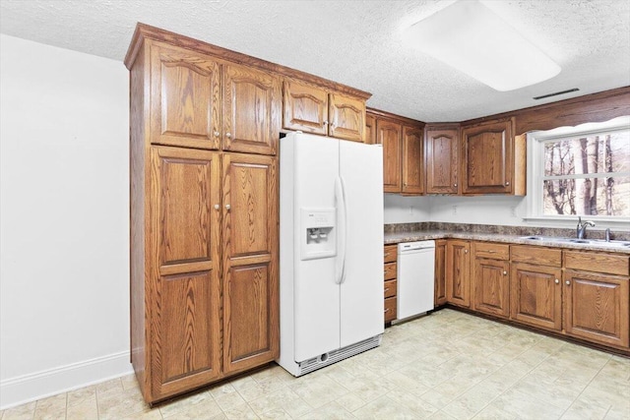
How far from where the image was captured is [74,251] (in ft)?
7.66

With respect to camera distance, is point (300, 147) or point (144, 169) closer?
point (144, 169)

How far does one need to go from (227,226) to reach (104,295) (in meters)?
1.08

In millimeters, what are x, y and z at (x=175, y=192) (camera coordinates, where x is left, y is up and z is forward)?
(895, 114, 2115)

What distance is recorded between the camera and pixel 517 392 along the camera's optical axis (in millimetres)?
2244

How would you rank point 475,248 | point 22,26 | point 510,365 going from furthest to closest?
point 475,248 > point 510,365 > point 22,26

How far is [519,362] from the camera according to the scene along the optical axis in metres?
2.68

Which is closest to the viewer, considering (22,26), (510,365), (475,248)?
(22,26)

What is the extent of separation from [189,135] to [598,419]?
3.05 metres

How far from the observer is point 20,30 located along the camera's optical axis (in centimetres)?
203

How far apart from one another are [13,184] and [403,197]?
3.92 metres

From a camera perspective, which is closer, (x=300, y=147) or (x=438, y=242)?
(x=300, y=147)

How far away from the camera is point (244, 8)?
180 centimetres

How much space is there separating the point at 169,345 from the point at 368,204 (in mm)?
1824

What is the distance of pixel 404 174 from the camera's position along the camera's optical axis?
4.05m

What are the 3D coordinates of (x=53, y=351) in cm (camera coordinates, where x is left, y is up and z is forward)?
(179, -97, 225)

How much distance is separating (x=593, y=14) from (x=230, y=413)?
10.3ft

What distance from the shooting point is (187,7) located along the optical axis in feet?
5.88

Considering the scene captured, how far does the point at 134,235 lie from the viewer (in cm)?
238

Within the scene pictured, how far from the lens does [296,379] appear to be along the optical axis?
2412mm

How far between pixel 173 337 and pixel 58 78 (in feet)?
6.36

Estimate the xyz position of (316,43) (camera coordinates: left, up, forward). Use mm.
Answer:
(-10, 1118, 2211)

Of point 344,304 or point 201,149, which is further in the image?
point 344,304
